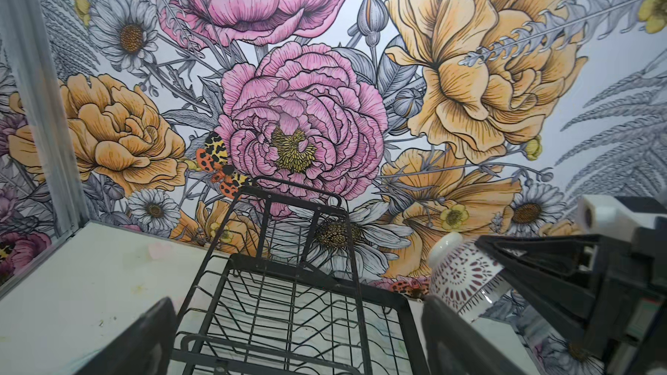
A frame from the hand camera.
the dark-and-white bowl at (462, 275) sideways correction:
15 cm to the right
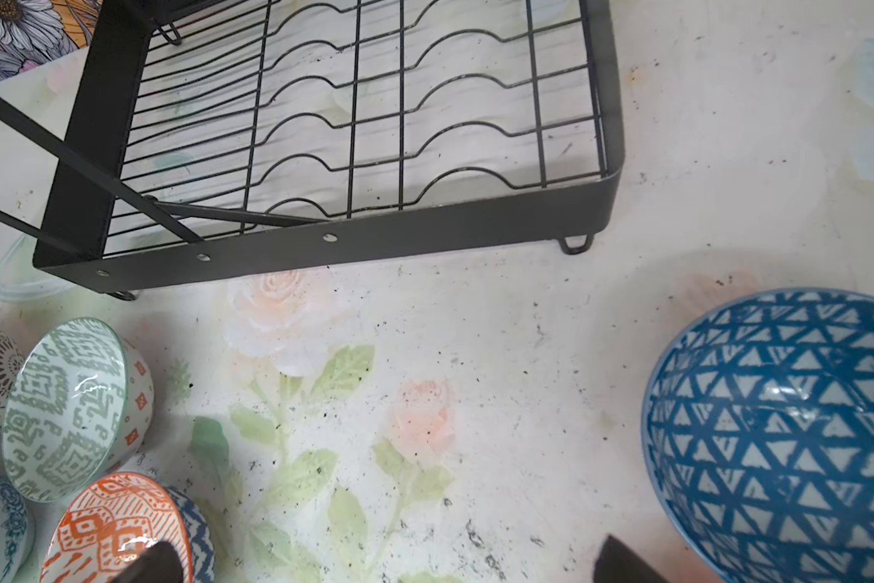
the triangle bowl at (829, 459) sideways correction:
20 cm to the right
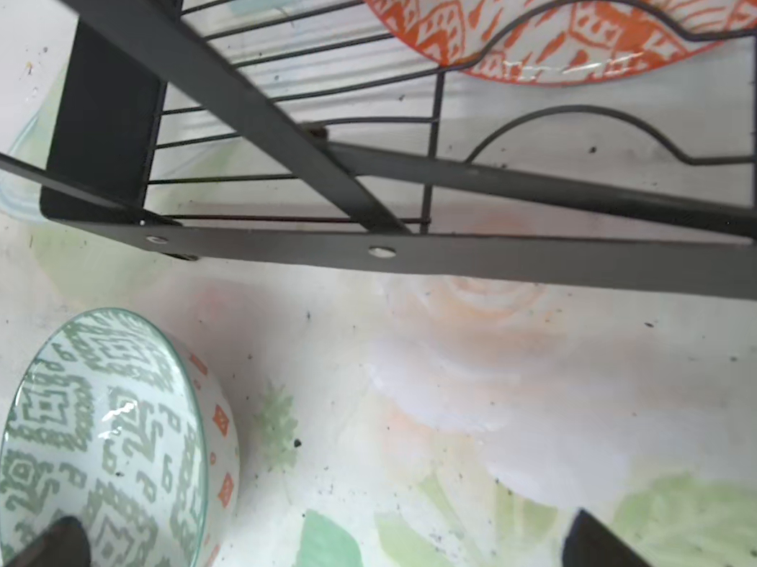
the grey-green bowl at (108, 467) sideways correction:
10 cm to the left
